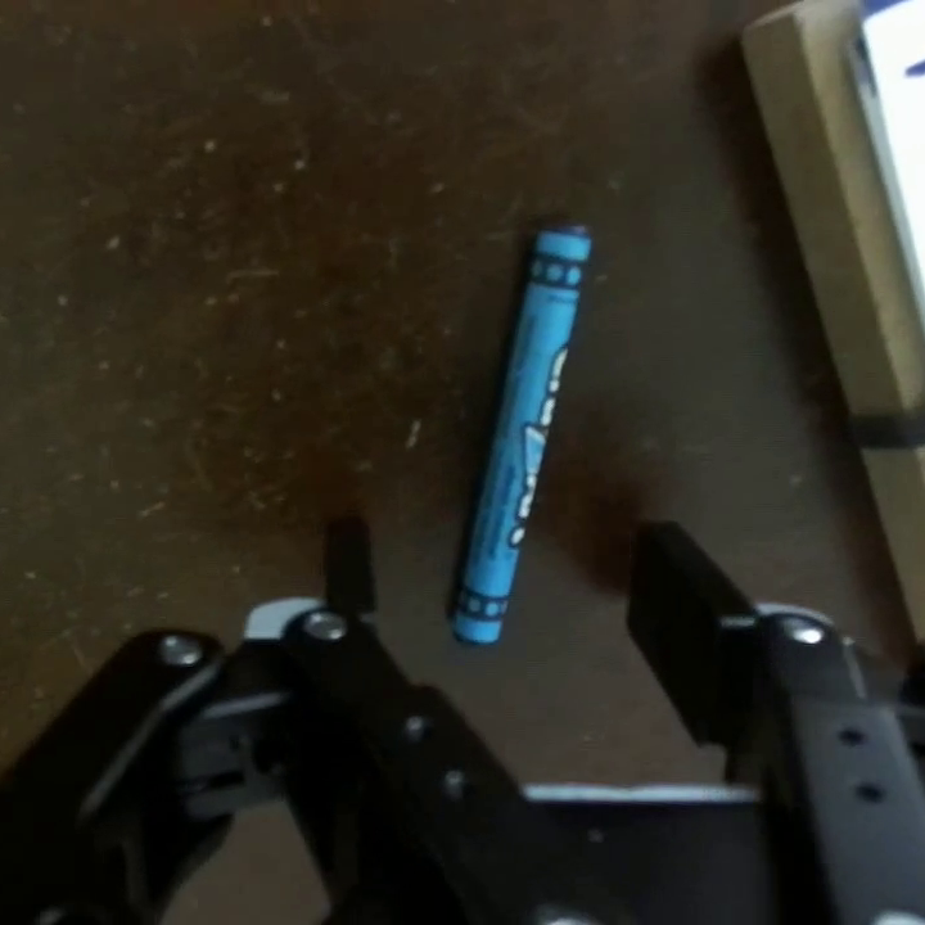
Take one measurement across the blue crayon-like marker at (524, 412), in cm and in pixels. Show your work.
Actual span: about 7.6 cm
Edges: (473, 642), (566, 227)
Span in the image = sqrt((566 - 473)^2 + (642 - 227)^2) = 425 px
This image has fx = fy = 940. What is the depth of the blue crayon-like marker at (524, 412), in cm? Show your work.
Distance = focal length * actual span / span in the image = 940 * 7.6 / 425 = 16.8 cm
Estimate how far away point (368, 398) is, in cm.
16.5
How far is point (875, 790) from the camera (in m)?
0.088
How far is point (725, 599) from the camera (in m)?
0.135
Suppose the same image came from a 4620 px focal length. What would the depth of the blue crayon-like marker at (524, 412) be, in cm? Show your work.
Distance = focal length * actual span / span in the image = 4620 * 7.6 / 425 = 82.6 cm
